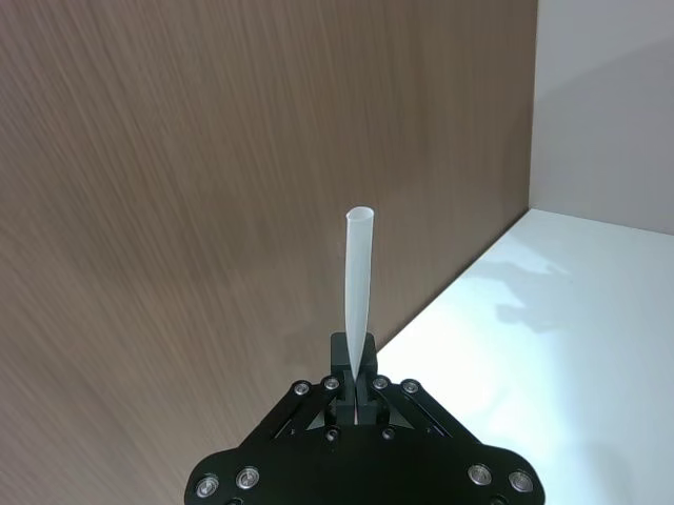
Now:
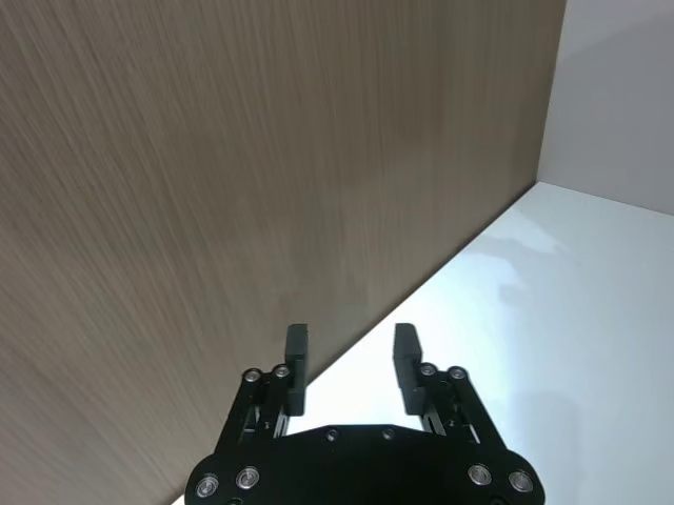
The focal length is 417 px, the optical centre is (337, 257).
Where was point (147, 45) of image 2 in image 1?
[177, 112]
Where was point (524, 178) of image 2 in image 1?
[517, 205]
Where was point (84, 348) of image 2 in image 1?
[124, 365]
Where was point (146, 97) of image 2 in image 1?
[176, 152]
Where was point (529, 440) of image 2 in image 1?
[530, 445]
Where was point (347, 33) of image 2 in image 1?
[338, 90]
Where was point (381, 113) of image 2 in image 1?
[374, 154]
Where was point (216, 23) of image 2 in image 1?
[230, 91]
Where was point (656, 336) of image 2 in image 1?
[647, 344]
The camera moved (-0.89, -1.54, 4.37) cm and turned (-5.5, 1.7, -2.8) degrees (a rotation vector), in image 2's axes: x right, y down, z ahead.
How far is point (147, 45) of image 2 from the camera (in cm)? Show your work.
Match in image 1: (177, 112)
Lens distortion: small
Corrected for the turn = (177, 112) rotated by (5.5, -1.7, 2.8) degrees = (164, 55)
Shift in x = 164 - 147 = 17 px
Pixels from centre = 164 - 337 = -173 px
Depth = (focal length * move right - pixels from centre * move ahead) / shift = (417 * (-0.89) - (-173) * 4.37) / 17 = (-371.13 - (-756.01)) / 17 = 384.88 / 17 = 22.6 cm
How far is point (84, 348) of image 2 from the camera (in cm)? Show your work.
Match in image 1: (124, 365)
Lens distortion: small
Corrected for the turn = (124, 365) rotated by (5.5, -1.7, 2.8) degrees = (108, 314)
Shift in y = 314 - 348 = -34 px
Pixels from centre = 314 - 257 = 57 px
Depth = (focal length * move down - pixels from centre * move ahead) / shift = (417 * (-1.54) - 57 * 4.37) / (-34) = (-642.18 - 249.09) / (-34) = -891.27 / (-34) = 26.2 cm
